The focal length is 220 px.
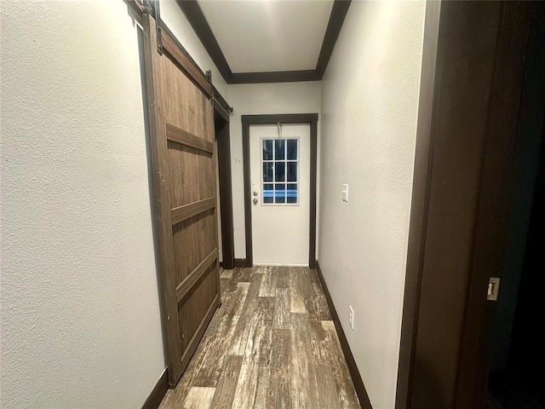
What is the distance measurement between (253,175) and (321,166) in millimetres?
894

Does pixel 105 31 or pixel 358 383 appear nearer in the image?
pixel 105 31

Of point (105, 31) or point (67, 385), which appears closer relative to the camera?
point (67, 385)

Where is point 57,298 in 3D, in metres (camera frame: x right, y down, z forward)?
(-0.65, 0.29, 0.67)

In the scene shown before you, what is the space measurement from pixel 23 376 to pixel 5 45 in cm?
85

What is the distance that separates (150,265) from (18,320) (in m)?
0.58

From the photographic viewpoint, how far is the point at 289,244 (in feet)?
10.1

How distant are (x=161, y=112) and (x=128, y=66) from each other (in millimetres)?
218

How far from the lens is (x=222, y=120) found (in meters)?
2.64

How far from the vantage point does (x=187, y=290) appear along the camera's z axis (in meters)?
1.47

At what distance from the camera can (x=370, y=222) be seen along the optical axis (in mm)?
1136

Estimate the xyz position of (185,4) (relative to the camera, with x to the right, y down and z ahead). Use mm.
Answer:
(-584, -1336, 1478)

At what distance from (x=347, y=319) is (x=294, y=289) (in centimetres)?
102

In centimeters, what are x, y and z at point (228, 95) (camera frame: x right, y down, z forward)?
(-55, -137, 278)

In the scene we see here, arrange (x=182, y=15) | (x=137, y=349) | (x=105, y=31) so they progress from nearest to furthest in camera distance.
(x=105, y=31), (x=137, y=349), (x=182, y=15)

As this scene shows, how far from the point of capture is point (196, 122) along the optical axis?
1600 mm

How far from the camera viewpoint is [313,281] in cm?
267

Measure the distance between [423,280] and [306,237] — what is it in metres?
2.35

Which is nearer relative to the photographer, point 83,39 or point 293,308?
point 83,39

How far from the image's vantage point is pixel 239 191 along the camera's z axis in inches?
116

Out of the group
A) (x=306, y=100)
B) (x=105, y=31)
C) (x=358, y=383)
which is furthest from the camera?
(x=306, y=100)

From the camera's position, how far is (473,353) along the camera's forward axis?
2.16ft

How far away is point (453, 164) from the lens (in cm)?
62
